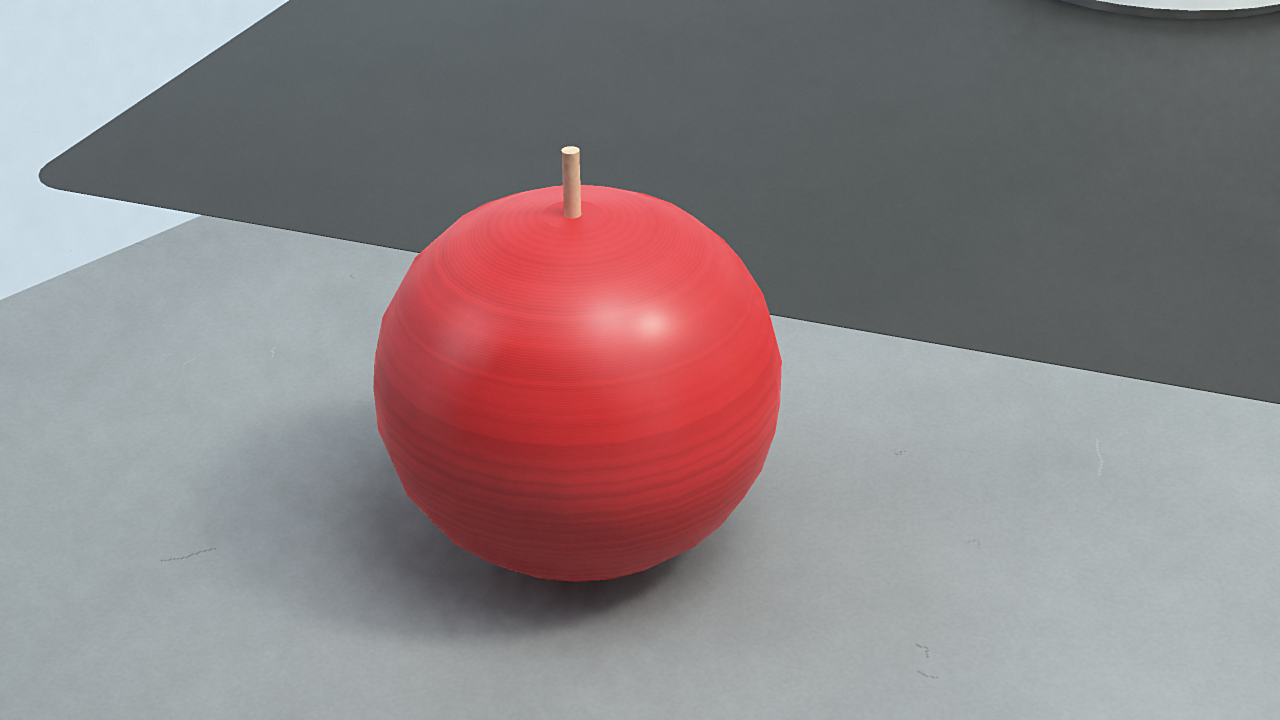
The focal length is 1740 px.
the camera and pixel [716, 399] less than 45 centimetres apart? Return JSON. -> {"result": true}
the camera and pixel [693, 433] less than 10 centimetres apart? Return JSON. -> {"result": false}
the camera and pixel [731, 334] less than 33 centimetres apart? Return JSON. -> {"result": true}
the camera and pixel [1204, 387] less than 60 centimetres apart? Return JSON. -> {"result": true}
